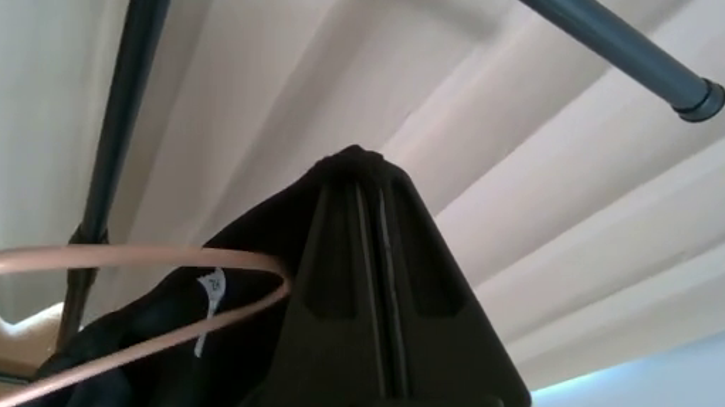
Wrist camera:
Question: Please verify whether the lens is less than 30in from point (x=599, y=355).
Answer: nope

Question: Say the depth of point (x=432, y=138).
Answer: I'd estimate 21.3in.

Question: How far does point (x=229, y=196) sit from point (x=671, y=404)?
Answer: About 37.0in apart.

